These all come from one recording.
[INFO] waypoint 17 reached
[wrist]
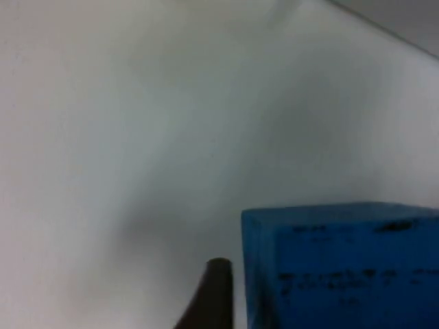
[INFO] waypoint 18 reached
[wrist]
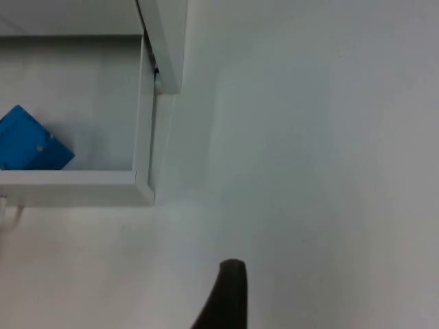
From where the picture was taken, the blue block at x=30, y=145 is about 14 inches away.
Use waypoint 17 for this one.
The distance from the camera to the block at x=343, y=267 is 4 inches.
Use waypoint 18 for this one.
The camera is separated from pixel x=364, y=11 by 19 inches.
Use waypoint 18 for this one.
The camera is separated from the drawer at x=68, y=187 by 13 inches.
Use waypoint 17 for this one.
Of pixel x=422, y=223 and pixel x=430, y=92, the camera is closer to pixel x=422, y=223.
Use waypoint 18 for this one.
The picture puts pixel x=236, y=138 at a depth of 17 inches.
